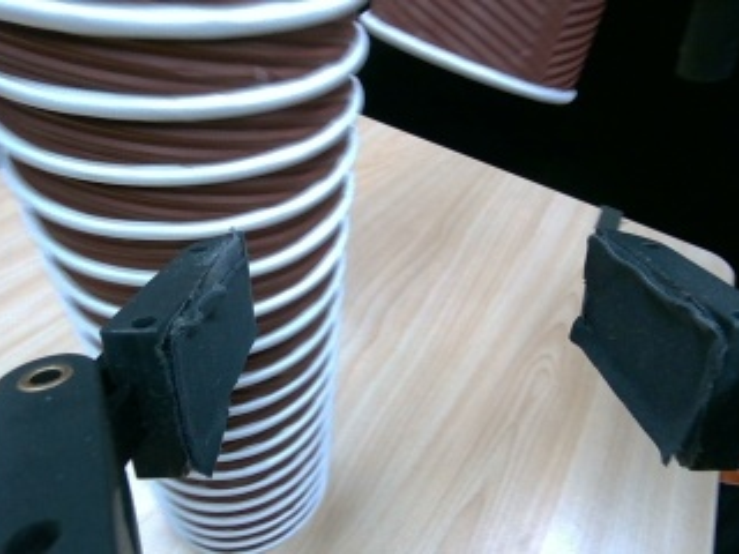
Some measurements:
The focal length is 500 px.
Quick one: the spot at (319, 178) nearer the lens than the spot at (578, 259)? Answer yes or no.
yes
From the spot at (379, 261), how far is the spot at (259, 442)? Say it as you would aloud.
ten inches
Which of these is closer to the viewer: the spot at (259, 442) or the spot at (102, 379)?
the spot at (102, 379)
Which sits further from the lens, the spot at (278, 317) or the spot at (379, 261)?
the spot at (379, 261)
